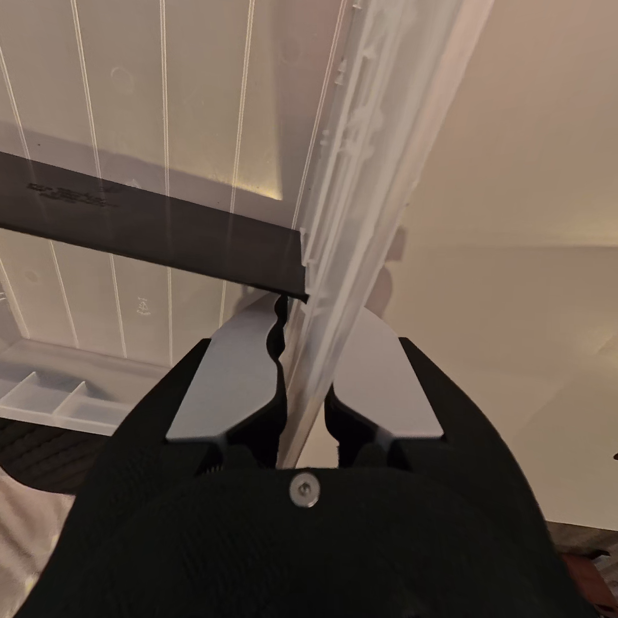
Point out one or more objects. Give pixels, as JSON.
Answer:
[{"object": "clear plastic bin", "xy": [334, 200]}]

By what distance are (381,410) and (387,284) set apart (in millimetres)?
106

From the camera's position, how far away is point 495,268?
0.155 m

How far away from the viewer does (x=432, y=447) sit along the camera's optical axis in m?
0.061

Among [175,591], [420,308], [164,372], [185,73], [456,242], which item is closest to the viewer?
[175,591]

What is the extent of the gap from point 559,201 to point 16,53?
0.862ft

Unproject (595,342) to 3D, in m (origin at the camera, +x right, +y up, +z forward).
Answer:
(0.199, -0.023, 0.180)

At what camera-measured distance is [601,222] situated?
0.140 m

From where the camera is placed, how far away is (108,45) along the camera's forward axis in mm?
109

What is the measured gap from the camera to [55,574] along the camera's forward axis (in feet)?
0.142

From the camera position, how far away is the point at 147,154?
0.129 m

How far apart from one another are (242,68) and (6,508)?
1.783 ft

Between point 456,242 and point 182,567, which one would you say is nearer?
point 182,567

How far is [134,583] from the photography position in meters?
0.040

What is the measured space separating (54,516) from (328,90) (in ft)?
1.731

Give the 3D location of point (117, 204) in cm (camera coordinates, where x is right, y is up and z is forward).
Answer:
(-7.9, 4.3, 10.7)

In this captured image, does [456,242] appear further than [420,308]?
No

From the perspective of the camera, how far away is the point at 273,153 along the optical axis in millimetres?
128
